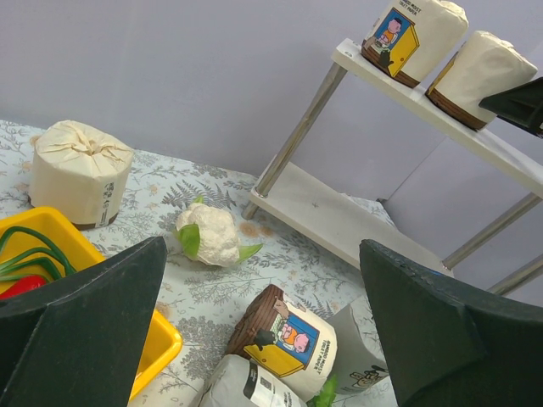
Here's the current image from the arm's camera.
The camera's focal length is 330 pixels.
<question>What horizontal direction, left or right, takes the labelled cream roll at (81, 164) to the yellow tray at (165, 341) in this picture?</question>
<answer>right</answer>
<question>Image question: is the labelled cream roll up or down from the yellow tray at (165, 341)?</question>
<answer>up</answer>
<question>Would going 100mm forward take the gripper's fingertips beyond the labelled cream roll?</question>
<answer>no</answer>
